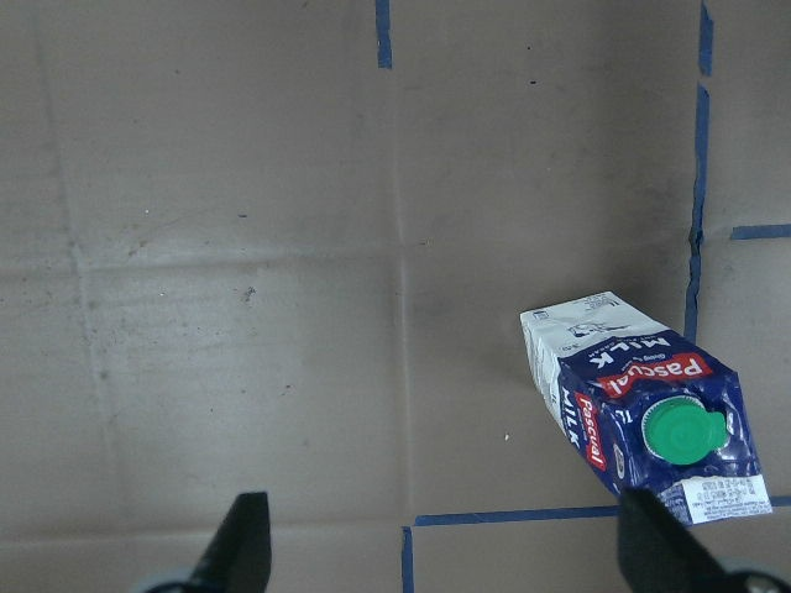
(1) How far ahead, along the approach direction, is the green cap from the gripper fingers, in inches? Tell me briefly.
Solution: 4.6 inches along the approach axis.
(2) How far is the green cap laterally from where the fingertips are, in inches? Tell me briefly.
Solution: It comes to 4.9 inches right.
